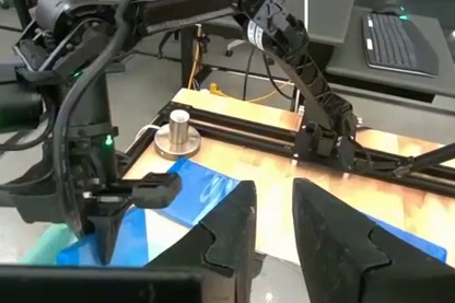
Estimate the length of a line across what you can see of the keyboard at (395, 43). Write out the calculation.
Actual span ≈ 21.4 cm
Edge pixels: (364, 39), (432, 48)
Apparent span = √((432 − 364)² + (48 − 39)²) = 69 px
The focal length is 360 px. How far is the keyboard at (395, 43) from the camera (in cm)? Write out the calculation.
Depth = focal length × actual span ÷ apparent span = 360 × 21.4 ÷ 69 = 111.7 cm
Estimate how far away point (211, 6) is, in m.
0.37
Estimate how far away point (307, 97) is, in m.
0.59
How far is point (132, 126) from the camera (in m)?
2.25
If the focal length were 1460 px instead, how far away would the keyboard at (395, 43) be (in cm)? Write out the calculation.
Depth = focal length × actual span ÷ apparent span = 1460 × 21.4 ÷ 69 = 452.8 cm
